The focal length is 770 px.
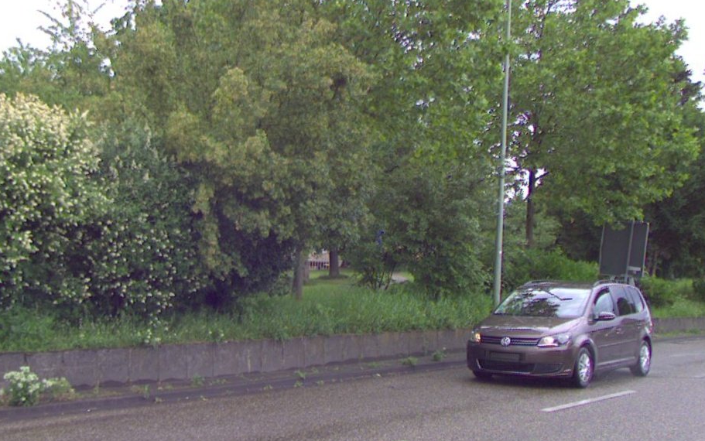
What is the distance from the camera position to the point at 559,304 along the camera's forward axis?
14.5m

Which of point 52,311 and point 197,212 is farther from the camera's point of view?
point 197,212

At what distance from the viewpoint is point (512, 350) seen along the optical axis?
12.4m

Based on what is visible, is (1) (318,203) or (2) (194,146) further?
(1) (318,203)

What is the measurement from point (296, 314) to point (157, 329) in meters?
2.66

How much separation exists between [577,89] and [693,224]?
10664mm

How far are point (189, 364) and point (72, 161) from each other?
10.3ft

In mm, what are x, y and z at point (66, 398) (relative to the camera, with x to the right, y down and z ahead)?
(-3275, 1976, 8341)

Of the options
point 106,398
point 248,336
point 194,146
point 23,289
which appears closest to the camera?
point 106,398

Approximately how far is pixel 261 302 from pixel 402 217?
5.25m

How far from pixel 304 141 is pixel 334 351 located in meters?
3.46

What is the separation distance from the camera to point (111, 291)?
10.2m

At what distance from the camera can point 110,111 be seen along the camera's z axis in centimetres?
1192

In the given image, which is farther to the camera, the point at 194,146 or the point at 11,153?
the point at 194,146

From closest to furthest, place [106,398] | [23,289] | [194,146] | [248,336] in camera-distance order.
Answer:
[106,398] → [23,289] → [194,146] → [248,336]

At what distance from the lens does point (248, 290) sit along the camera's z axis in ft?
42.1

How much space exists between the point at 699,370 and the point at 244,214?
9153 mm

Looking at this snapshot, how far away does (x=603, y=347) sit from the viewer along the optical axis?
42.0 ft

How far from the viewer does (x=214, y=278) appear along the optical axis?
1096cm

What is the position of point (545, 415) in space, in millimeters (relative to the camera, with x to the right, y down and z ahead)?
(2181, 2184, 9385)

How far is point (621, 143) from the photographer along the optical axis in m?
23.9

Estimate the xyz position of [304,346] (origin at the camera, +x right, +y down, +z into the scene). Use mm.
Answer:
(-778, 1956, 12335)

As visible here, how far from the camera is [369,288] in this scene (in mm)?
16289
